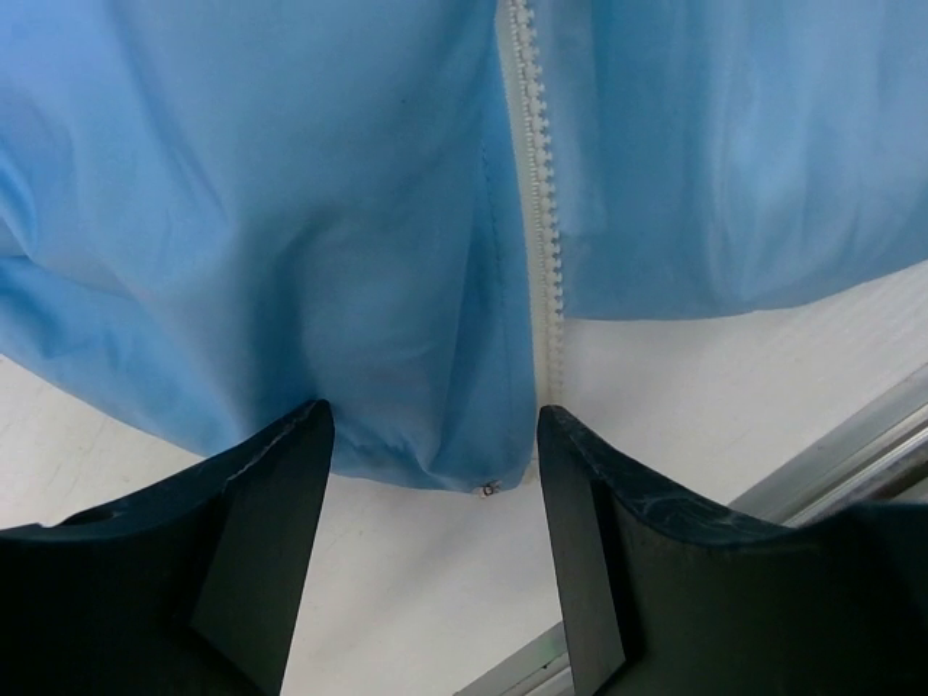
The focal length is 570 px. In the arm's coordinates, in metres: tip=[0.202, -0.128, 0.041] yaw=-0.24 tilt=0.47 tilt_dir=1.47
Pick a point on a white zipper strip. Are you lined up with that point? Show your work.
White zipper strip: pixel (540, 174)
Going straight down, the gripper lands at: (432, 417)
Offset right in the picture ≈ 0.025 m
Offset up in the picture ≈ 0.062 m
Picture right, in the arm's axes = (cos(yaw), sin(yaw)) = (cos(-0.24), sin(-0.24)) = (0.971, -0.238)
Picture up, in the arm's axes = (-sin(yaw), cos(yaw)) = (0.238, 0.971)
Move = offset right × picture right + offset up × picture up = 0.025 × (0.971, -0.238) + 0.062 × (0.238, 0.971) = (0.039, 0.054) m
New position = tip + move = (0.202, -0.128) + (0.039, 0.054) = (0.241, -0.074) m
Length of the move = √(0.039² + 0.054²) = 0.067 m
Lined up (within 0.02 m)? 0.067 ≥ 0.02, so no
